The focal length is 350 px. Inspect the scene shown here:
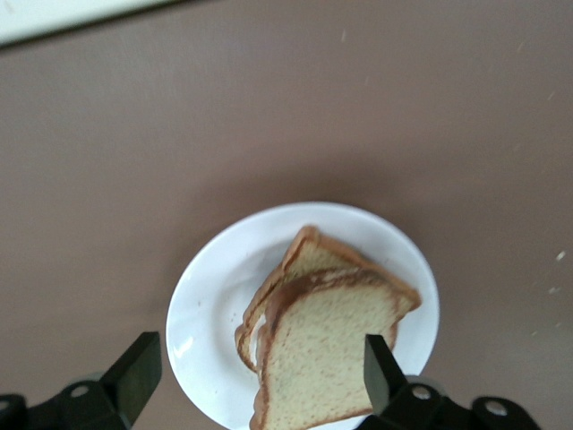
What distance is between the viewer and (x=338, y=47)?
0.253 m

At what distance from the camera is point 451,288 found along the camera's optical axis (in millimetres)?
319

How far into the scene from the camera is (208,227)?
277 mm

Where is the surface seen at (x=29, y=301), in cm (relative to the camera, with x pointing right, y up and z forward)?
(-20.9, -6.8, 27.6)

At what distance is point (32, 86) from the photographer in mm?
237

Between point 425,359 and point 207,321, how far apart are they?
18.7cm

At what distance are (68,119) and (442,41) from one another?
0.922 feet

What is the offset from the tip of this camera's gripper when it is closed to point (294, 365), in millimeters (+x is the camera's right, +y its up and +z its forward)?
(14, -41, 70)

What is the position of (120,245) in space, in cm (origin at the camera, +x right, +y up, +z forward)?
(-13.3, -2.3, 27.3)

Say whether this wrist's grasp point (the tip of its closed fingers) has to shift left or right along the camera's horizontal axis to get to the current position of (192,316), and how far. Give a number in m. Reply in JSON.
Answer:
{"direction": "left", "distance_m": 0.062}

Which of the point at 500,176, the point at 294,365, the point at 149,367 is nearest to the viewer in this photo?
the point at 149,367

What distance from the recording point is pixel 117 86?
0.797 ft

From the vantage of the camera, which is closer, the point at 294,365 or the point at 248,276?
the point at 294,365

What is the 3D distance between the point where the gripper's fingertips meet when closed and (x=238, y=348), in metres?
0.131

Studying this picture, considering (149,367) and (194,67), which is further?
(194,67)

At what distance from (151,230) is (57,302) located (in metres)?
0.100

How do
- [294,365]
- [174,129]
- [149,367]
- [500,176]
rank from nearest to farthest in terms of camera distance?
1. [149,367]
2. [294,365]
3. [174,129]
4. [500,176]

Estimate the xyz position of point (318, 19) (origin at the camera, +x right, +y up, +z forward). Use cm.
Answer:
(2.1, 14.1, 24.6)

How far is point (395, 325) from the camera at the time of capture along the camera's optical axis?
0.822 ft

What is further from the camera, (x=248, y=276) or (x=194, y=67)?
(x=248, y=276)

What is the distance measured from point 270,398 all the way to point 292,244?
4.24 inches

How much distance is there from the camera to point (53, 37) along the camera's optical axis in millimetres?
231

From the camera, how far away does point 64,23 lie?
229 mm

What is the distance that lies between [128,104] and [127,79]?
0.056 feet

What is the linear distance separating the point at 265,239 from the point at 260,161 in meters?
0.060

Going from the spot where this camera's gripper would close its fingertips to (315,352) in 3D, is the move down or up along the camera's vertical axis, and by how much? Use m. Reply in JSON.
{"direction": "down", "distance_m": 0.033}

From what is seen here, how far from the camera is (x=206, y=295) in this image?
265 millimetres
